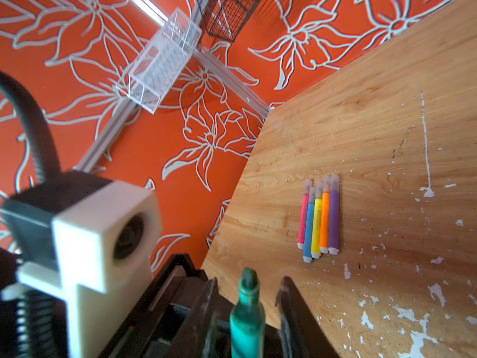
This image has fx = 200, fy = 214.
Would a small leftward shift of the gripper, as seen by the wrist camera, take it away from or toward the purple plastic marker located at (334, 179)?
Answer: Away from
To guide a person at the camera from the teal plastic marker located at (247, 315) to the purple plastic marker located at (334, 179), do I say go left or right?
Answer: Right
